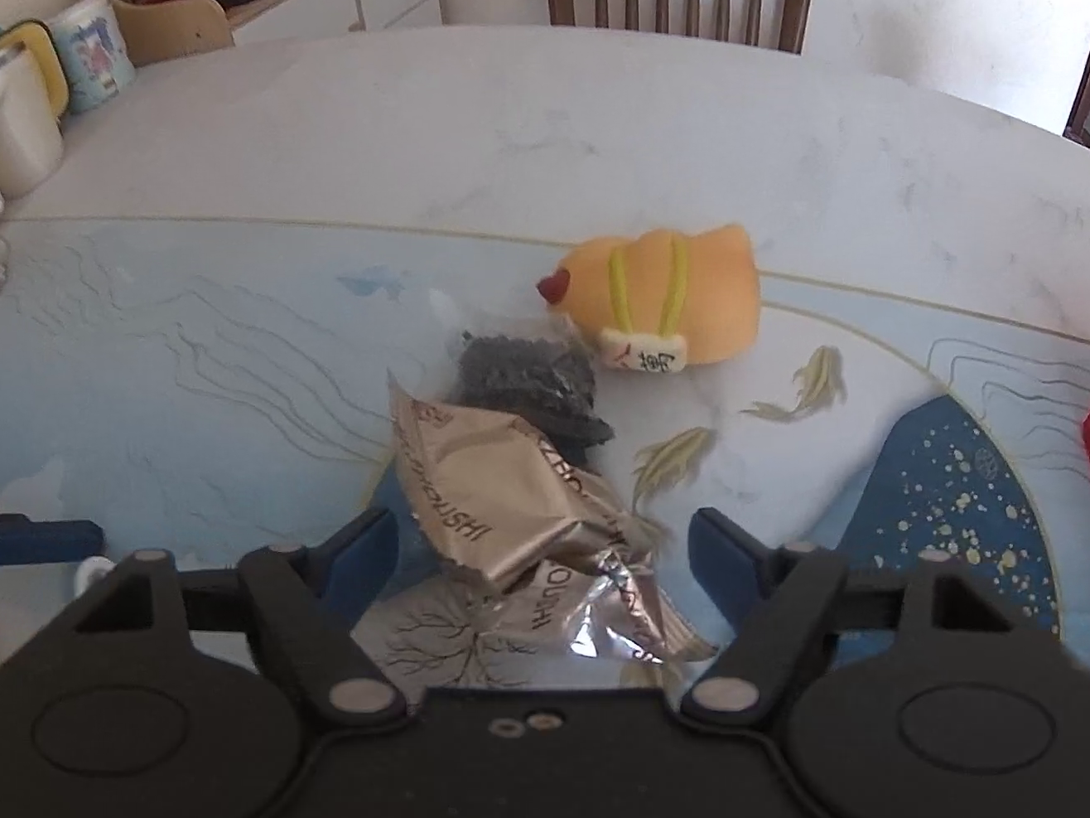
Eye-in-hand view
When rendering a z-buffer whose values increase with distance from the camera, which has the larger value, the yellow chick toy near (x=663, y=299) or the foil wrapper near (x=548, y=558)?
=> The yellow chick toy
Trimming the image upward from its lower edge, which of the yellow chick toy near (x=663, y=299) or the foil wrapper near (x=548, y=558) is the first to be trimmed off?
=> The foil wrapper
